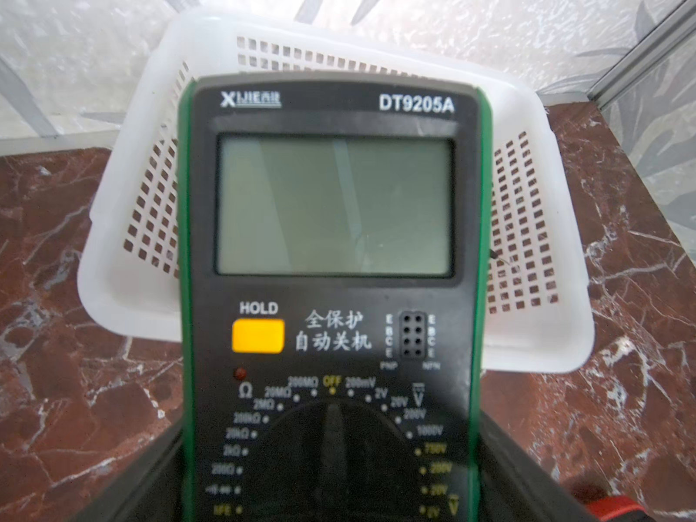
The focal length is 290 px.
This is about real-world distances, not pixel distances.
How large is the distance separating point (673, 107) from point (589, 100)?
0.105 meters

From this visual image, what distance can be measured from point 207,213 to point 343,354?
0.049m

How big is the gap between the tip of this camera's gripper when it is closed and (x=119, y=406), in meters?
0.236

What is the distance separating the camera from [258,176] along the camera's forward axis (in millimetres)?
75

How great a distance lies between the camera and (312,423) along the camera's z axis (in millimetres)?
73

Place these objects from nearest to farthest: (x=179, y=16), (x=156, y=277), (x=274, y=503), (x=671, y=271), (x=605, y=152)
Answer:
(x=274, y=503) < (x=156, y=277) < (x=179, y=16) < (x=671, y=271) < (x=605, y=152)

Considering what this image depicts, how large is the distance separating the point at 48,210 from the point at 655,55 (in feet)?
2.654

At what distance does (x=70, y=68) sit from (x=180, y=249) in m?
0.331

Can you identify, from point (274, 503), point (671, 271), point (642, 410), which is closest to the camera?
point (274, 503)

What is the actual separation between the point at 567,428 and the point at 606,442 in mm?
44

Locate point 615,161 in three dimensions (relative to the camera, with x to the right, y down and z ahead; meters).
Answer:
(0.400, -0.140, 0.462)

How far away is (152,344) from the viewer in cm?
25.0

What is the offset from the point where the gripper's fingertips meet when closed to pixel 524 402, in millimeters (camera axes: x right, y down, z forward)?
(184, 85, 215)

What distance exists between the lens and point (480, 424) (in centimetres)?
8.0

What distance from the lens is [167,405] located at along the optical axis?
0.784ft

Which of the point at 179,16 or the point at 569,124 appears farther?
the point at 569,124

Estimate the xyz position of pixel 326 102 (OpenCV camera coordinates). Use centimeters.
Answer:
(-0.6, -3.8, 7.5)

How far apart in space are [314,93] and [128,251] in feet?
0.606

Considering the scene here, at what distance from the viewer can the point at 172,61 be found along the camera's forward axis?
0.747 ft

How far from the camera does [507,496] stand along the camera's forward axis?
0.219 ft

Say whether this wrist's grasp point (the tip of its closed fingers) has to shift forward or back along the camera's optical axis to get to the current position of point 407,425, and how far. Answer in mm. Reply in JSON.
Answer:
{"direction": "back", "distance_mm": 19}

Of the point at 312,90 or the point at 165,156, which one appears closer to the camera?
the point at 312,90

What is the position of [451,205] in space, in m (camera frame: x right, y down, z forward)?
(0.027, -0.014, 0.079)

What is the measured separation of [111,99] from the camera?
295 mm

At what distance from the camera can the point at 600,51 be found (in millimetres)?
465

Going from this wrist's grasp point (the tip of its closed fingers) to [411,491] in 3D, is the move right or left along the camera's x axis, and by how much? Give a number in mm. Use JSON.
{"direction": "right", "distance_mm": 20}

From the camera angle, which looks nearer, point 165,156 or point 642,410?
point 165,156
